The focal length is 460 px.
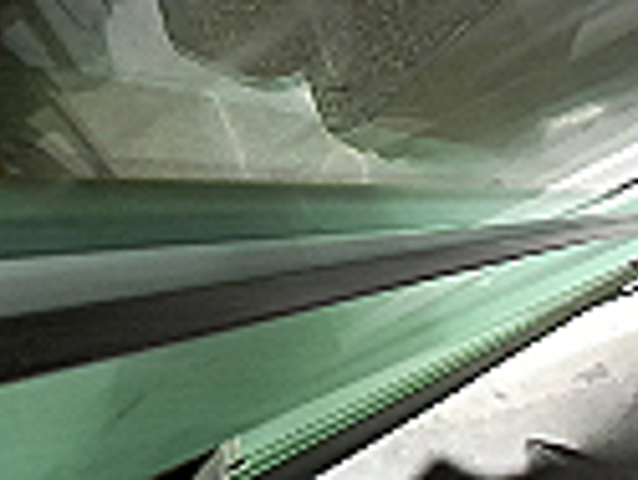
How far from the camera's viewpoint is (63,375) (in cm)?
11.2

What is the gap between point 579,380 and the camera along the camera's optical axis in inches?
34.13

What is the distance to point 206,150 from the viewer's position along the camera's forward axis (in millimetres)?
166

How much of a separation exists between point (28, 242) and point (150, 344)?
0.04 meters

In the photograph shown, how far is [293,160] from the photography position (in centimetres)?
19.3

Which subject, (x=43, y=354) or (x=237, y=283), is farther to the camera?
(x=237, y=283)

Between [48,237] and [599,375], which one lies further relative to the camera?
[599,375]

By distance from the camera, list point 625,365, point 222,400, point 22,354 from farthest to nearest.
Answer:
point 625,365, point 222,400, point 22,354

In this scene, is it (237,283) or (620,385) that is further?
(620,385)

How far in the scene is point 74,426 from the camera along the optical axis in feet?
0.39

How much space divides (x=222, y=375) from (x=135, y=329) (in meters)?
0.04

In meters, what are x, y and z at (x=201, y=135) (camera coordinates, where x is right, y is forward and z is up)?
(-0.042, 0.164, 0.037)

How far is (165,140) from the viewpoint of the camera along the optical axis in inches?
6.15

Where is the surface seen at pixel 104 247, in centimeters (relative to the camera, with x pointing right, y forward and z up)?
(-6.3, 13.4, -0.2)

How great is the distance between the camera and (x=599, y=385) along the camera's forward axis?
33.25 inches

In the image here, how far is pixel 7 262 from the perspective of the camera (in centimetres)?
11.6

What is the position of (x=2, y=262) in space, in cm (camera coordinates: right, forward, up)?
(-8.0, 11.5, -0.6)

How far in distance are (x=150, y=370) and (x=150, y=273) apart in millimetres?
29

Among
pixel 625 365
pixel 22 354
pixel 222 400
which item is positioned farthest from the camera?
pixel 625 365

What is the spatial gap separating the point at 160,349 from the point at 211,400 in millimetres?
31

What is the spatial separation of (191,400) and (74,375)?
4.2 centimetres

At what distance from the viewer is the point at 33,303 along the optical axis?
114mm
